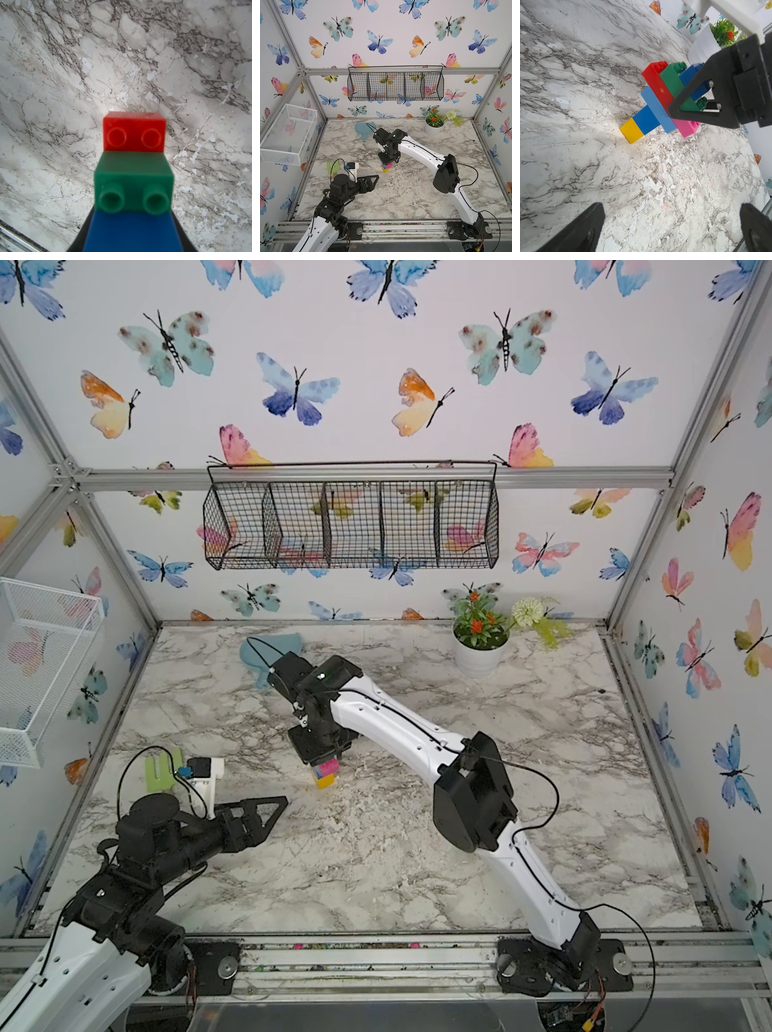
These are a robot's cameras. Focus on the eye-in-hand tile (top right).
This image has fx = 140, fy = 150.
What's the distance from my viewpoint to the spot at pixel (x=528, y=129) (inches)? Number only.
7.3

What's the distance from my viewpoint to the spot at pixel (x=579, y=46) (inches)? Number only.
10.5

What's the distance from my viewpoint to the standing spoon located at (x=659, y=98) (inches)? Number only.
6.9

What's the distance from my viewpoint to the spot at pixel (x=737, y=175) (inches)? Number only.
16.7

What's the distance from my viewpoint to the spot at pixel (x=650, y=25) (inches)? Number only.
17.4

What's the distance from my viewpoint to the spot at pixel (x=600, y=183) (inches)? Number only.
8.0

